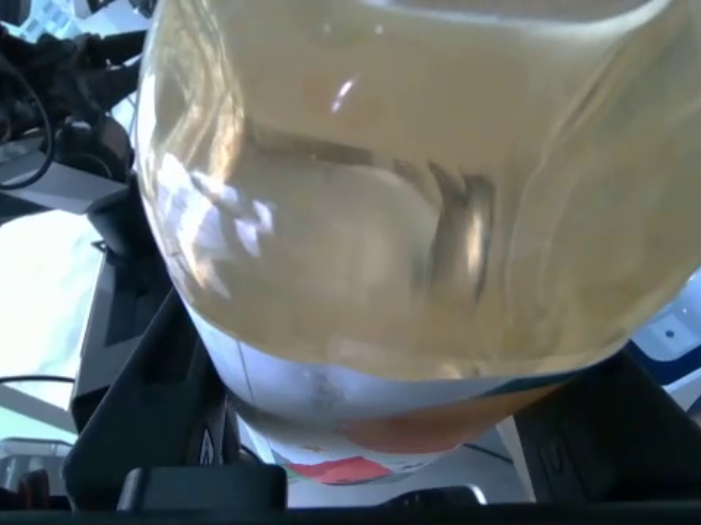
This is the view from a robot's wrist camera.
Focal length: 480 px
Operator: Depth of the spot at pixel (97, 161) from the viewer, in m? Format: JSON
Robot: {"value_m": 0.458}
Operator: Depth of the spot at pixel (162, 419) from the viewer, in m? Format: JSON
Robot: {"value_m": 0.072}
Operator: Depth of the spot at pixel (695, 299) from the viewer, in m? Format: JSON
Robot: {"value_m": 0.314}
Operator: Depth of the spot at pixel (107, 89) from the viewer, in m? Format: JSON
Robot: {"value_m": 0.455}
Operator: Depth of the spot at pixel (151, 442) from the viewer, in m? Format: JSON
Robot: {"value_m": 0.069}
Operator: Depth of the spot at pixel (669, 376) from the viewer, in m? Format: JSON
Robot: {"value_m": 0.293}
